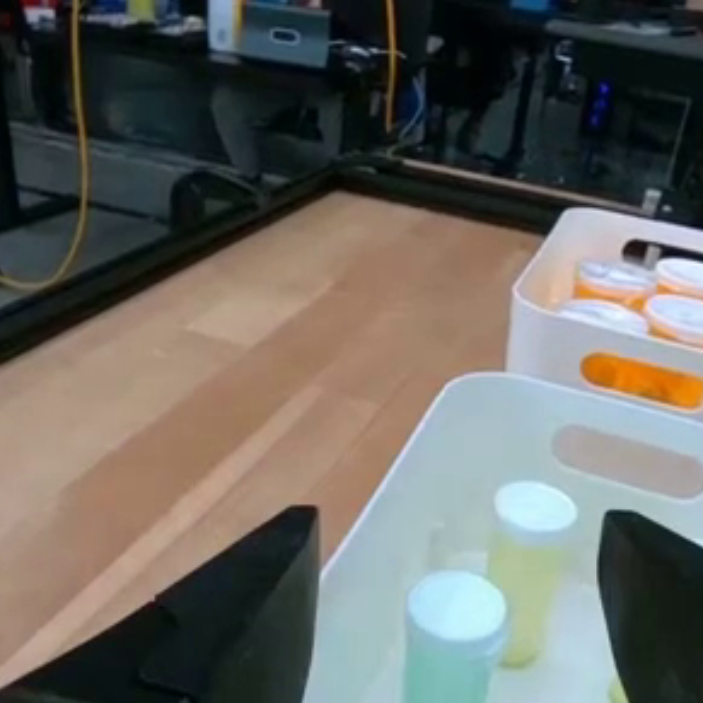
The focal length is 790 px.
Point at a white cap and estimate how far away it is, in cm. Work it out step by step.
Pixel: (535, 506)
Edge pixels: (496, 513), (576, 513)
Size in the image = 576 − 496 = 80 px
Physical size ≈ 2.5 cm
Distance = focal length × physical size ÷ size in the image = 790 × 2.5 ÷ 80 = 24.7 cm
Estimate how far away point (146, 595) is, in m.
0.288
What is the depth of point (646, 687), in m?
0.089
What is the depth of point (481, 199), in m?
0.764
